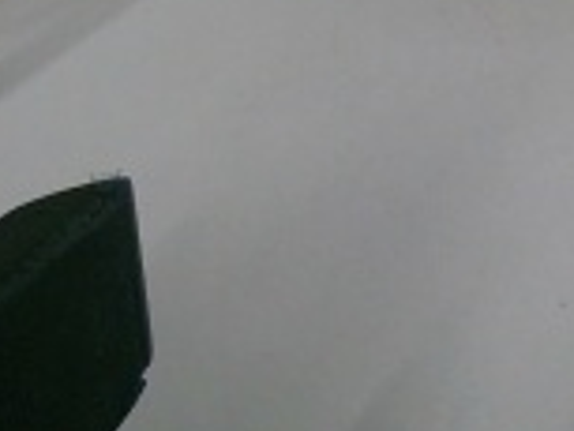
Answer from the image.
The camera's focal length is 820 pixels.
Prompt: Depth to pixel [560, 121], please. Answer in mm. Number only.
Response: 171

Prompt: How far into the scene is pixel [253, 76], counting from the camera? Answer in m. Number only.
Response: 0.186

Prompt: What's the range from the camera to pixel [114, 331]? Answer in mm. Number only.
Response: 88

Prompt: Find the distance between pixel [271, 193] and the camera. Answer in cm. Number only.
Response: 16.7

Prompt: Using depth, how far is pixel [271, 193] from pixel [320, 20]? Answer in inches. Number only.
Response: 2.0

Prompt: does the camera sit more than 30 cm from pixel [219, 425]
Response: No.

